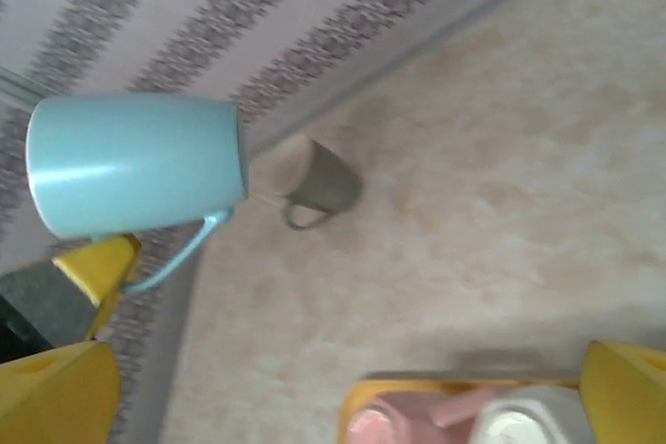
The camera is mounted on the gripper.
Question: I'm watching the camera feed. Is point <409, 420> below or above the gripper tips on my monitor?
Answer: below

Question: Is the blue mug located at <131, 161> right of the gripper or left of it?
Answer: left

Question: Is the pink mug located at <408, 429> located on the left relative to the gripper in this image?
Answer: no

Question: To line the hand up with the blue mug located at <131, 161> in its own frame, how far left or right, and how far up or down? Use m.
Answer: left: 0.111, down: 0.024

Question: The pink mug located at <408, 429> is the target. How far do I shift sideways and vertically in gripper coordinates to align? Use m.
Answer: right: 0.040, down: 0.208

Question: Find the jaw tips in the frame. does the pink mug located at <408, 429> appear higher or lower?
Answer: lower

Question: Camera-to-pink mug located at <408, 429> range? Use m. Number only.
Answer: 0.313

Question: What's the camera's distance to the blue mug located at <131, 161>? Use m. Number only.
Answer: 0.247

